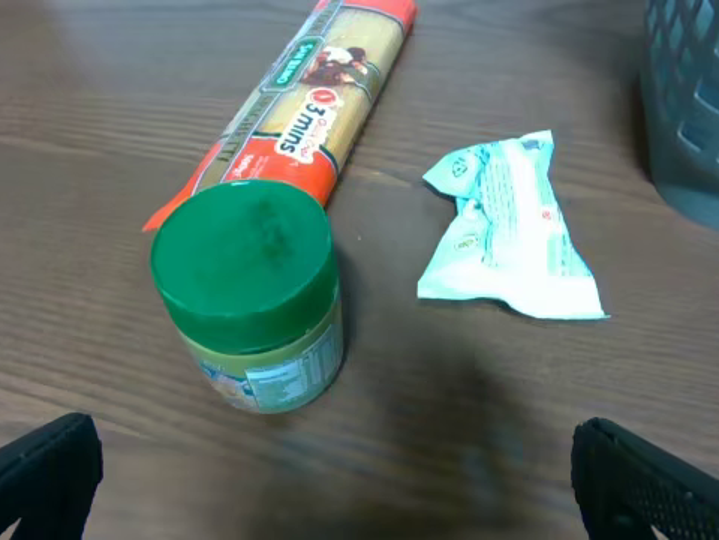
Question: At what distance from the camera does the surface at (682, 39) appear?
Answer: Approximately 26 centimetres.

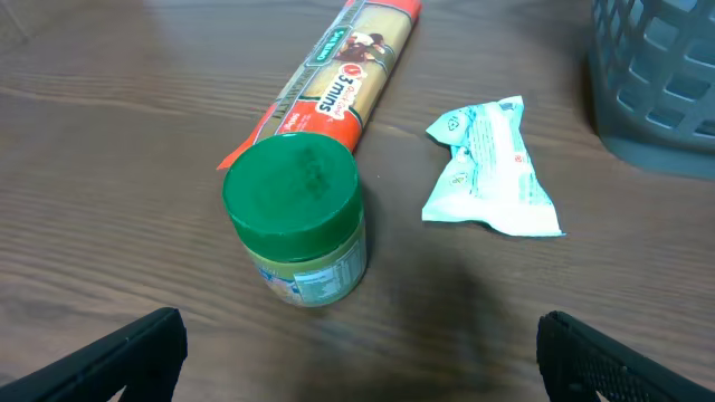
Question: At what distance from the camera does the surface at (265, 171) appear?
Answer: Approximately 18 centimetres.

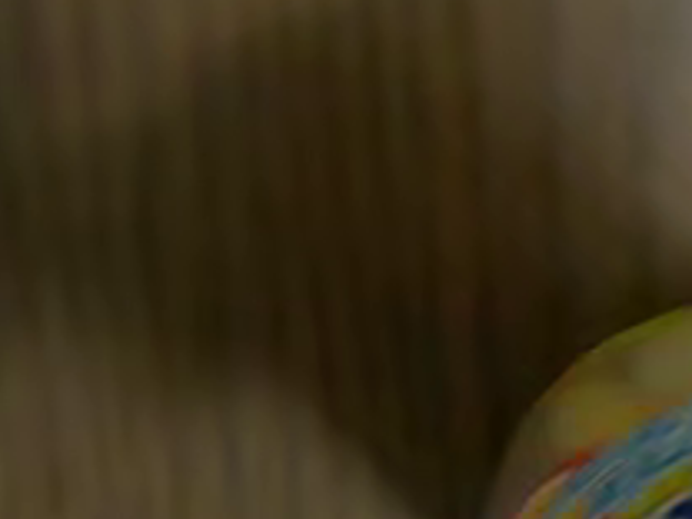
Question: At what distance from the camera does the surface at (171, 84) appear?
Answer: Approximately 12 centimetres.

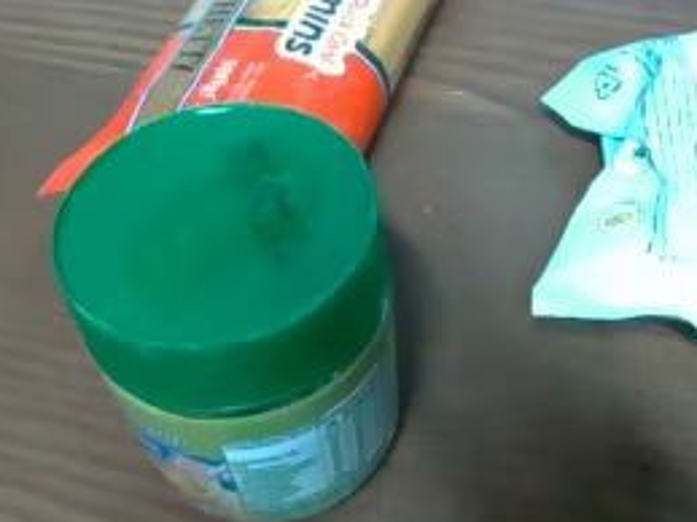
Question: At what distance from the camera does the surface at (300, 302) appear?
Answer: Approximately 16 centimetres.

